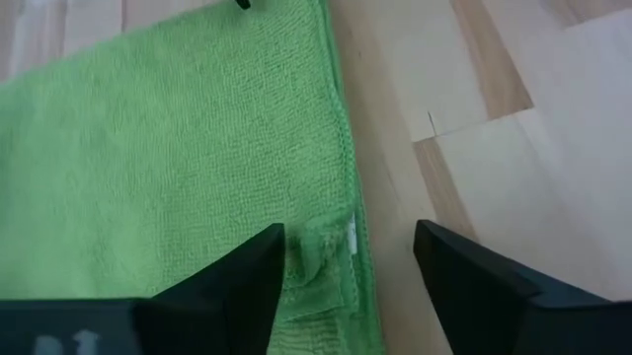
Out of the spot at (464, 182) and the spot at (169, 274), which one is the farther away?
=> spot at (169, 274)
how about the spot at (396, 23), is it farther than 7 inches from the camera
True or false?
=> false
Roughly how far is the spot at (422, 211) from the spot at (123, 195) in the actual scene (inches)?
=> 4.9
What is the true 3D distance from the spot at (464, 182) to the spot at (493, 223) (inches)?
=> 0.6
distance from camera to the spot at (493, 223) (inches)?
=> 3.9
So how far is the spot at (515, 66) from the spot at (169, 274) (inches)?
=> 5.8
